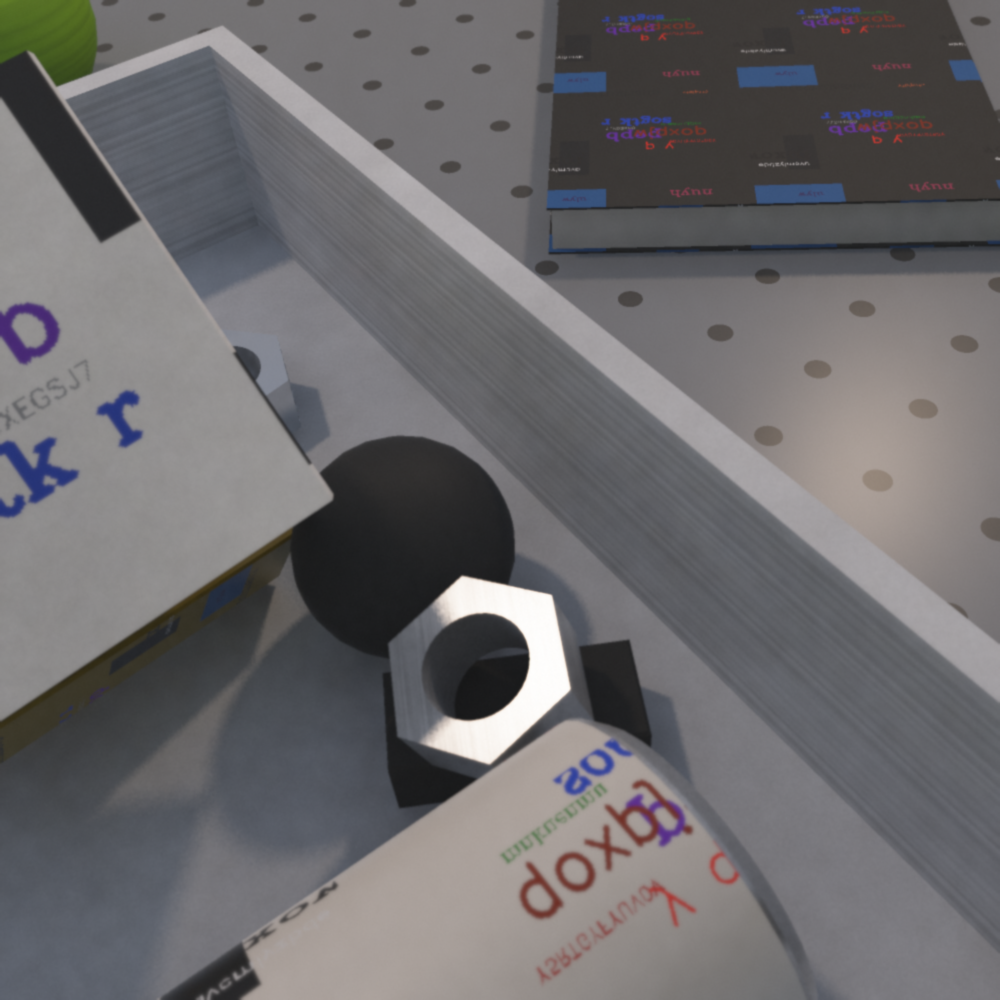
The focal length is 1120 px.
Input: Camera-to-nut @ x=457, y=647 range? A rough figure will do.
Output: The camera is 0.25 meters from the nut @ x=457, y=647.
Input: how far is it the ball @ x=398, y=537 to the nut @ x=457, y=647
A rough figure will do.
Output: roughly 0.03 meters
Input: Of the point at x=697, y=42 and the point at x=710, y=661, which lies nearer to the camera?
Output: The nearer one is the point at x=710, y=661.
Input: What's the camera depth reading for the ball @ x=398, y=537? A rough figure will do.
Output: 0.26 meters, roughly.
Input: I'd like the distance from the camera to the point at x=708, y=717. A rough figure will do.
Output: Close to 0.28 meters.
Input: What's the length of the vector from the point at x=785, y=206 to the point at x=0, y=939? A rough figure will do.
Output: I get 0.32 meters.
